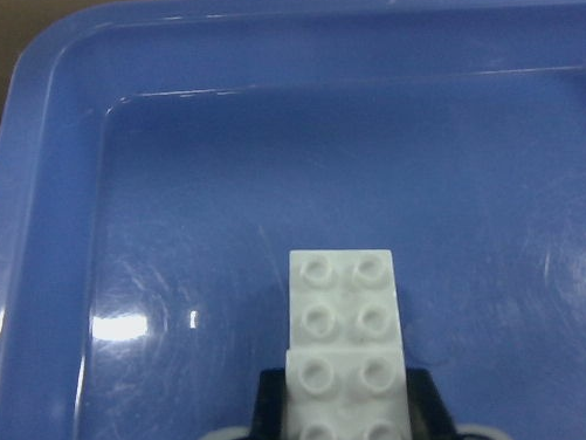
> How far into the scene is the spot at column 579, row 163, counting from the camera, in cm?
21.2
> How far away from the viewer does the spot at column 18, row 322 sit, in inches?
5.9
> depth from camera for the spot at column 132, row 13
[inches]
8.2
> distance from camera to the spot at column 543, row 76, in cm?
23.6
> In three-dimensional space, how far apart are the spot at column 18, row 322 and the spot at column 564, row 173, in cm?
19.5
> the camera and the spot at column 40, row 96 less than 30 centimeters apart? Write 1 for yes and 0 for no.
1
